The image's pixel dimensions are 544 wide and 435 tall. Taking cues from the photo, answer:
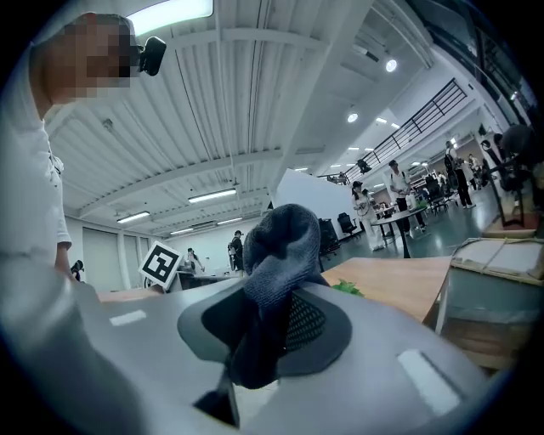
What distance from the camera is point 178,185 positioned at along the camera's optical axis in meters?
2.663

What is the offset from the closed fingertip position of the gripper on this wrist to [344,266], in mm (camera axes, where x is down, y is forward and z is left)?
(488, 1060, -785)

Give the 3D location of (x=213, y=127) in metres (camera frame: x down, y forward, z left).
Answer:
(-1.271, 1.573, 0.811)

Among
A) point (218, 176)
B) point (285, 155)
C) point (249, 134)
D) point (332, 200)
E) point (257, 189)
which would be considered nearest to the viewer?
point (249, 134)

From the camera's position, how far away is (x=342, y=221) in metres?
4.815

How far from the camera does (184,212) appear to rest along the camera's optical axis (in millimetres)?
3877

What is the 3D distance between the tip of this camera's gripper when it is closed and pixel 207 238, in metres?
6.313

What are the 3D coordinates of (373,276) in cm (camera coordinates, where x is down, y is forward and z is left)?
(46.1, 74.0, -76.8)

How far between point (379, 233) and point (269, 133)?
125.76 inches

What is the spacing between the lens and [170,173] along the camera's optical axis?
2.048m

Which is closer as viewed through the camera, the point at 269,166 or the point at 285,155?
the point at 285,155

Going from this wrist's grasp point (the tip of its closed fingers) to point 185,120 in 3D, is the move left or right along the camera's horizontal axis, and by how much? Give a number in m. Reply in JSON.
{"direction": "left", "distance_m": 1.102}

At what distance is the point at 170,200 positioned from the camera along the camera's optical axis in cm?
313.4

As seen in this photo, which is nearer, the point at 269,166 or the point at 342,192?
the point at 269,166

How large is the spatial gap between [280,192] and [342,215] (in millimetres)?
2868

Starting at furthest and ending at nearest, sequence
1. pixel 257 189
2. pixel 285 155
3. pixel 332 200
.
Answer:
pixel 332 200 → pixel 257 189 → pixel 285 155

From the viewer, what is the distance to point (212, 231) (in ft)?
18.494

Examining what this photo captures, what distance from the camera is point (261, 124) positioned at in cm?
179.3

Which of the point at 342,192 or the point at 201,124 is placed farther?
the point at 342,192

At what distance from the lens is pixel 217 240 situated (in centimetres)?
571.1

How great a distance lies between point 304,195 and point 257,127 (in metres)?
3.346

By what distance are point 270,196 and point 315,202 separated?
1.890 m

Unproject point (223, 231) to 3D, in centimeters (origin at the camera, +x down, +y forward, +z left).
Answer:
(80.5, 573.5, 215.4)

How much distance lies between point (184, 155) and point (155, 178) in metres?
0.825

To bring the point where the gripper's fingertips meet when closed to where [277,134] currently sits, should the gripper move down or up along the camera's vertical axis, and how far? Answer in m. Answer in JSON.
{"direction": "up", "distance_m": 1.494}

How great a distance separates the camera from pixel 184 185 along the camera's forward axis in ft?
9.024

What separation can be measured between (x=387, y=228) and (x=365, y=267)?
3758mm
